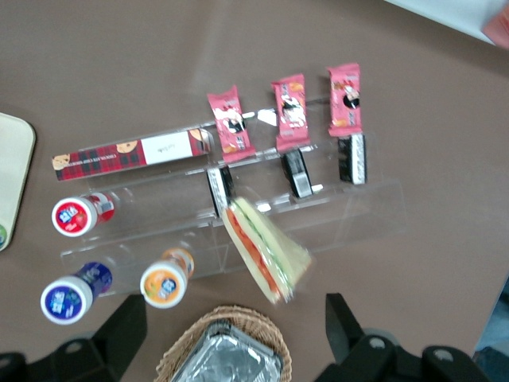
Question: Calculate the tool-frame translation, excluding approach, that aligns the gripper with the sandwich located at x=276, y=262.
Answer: 3 centimeters right, 6 centimeters down.

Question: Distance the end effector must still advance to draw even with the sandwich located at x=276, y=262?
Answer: 21 centimeters.

